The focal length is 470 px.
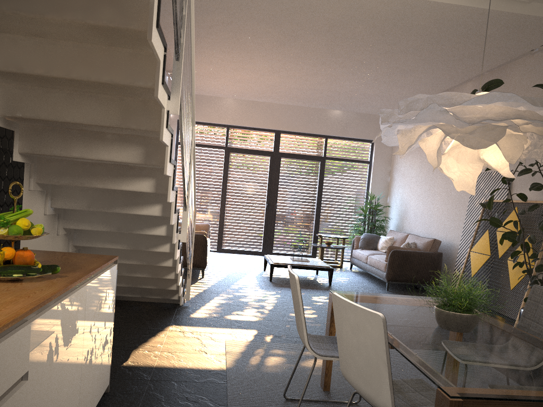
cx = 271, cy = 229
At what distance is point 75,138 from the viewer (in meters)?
2.79

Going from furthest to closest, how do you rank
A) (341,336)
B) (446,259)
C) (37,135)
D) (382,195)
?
(382,195), (446,259), (37,135), (341,336)

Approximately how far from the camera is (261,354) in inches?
158

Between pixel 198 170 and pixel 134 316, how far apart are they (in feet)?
20.5

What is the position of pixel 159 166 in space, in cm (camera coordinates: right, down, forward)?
(-69, -39, 291)

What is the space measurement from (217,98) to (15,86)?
8.28 m

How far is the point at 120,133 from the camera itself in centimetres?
281

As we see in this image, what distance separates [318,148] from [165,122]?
8.67 m

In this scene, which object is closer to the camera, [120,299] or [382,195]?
[120,299]

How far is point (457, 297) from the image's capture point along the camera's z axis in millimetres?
2524

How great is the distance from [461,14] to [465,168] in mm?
3322

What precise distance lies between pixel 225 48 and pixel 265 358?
4.68 m

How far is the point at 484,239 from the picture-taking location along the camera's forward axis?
659 centimetres

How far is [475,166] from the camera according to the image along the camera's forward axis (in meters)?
2.34

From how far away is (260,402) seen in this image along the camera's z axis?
10.0 ft

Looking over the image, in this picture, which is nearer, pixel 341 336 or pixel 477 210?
pixel 341 336

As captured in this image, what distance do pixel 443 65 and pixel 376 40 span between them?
135cm

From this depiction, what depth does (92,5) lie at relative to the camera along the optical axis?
6.30 ft

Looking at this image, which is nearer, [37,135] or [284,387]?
[37,135]

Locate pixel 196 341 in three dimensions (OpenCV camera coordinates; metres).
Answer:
(-0.67, 1.01, 4.22)

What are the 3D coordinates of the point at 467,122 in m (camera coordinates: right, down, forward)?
(0.91, -0.50, 2.18)

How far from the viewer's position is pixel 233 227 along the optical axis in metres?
10.9

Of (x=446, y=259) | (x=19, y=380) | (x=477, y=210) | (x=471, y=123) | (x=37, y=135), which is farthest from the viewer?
(x=446, y=259)
